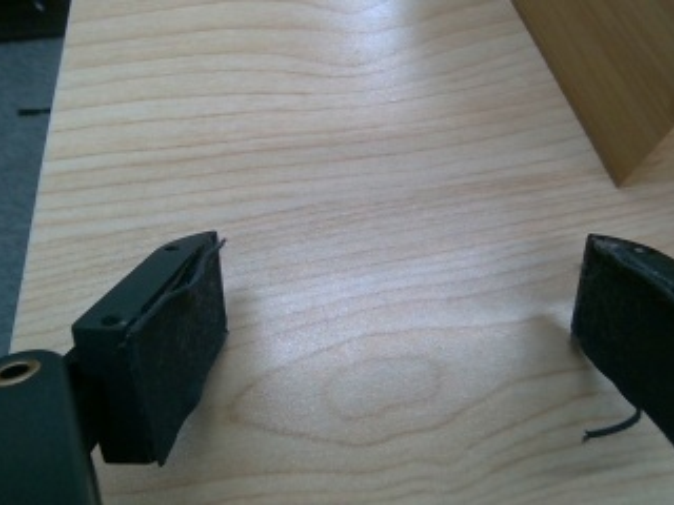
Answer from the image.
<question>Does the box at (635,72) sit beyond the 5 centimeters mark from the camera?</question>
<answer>Yes</answer>
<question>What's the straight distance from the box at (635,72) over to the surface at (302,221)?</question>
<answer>About 8.6 centimeters</answer>
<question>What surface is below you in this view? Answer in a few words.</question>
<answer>A light wood-grain tabletop</answer>
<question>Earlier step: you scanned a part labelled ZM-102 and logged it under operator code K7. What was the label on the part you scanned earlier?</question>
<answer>The part was labelled ZM-102.</answer>
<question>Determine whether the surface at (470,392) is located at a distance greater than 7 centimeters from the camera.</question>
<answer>Yes</answer>
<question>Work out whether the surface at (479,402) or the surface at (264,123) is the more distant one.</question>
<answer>The surface at (264,123)</answer>
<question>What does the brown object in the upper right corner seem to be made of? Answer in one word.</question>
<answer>Wood</answer>
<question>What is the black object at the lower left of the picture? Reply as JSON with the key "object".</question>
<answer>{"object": "gripper finger"}</answer>
